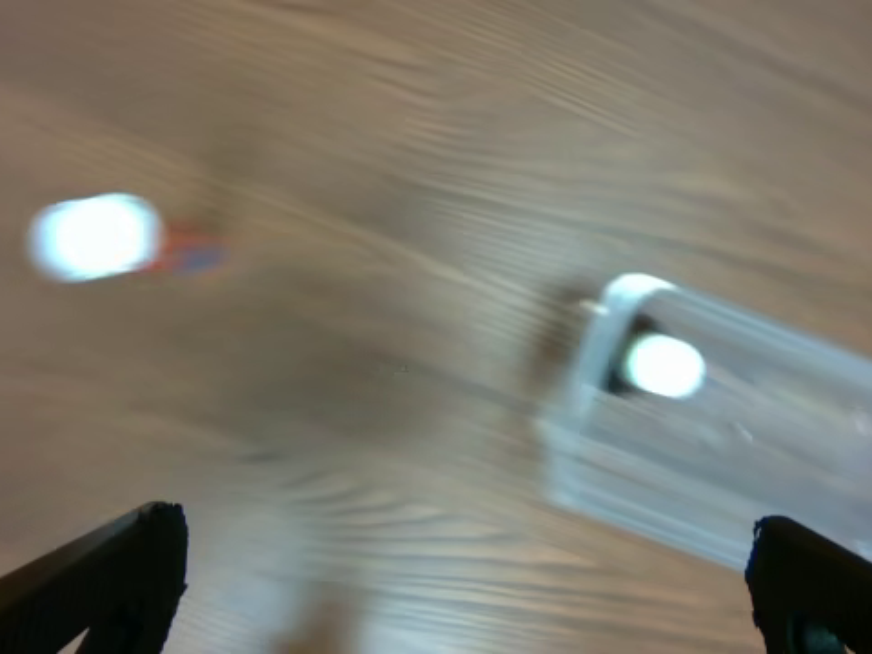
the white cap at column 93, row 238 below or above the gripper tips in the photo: above
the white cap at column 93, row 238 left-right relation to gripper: left
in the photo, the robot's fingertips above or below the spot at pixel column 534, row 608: above
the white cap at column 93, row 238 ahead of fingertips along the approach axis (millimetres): 168
